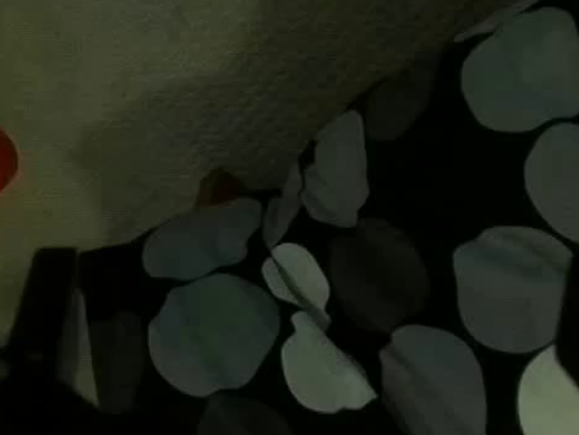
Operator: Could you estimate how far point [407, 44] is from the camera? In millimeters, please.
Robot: ~1178 millimeters
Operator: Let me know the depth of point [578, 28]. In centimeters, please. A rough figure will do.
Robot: ~53 centimeters
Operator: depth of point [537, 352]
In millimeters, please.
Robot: ~551 millimeters
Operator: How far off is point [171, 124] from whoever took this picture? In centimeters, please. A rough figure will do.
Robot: ~126 centimeters
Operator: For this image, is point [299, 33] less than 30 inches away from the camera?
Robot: no
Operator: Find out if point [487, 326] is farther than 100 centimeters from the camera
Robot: no
